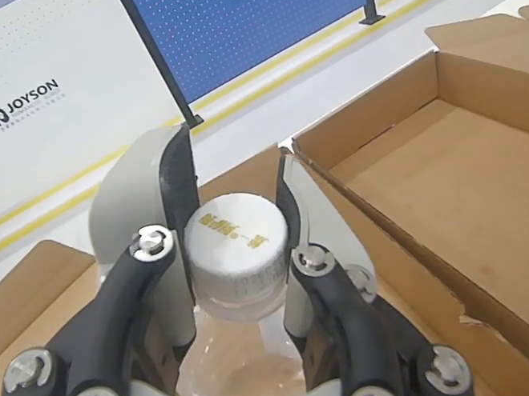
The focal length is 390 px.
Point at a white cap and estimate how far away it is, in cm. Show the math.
Pixel: (236, 242)
Endpoints: (236, 193), (236, 321)
Size in pixels = 321 - 193 = 128 px
Physical size ≈ 4.0 cm
Depth = focal length · physical size / size in pixels = 390 · 4.0 / 128 = 12.2 cm
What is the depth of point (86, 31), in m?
2.041
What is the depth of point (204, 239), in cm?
11.7
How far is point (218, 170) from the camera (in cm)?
199.0
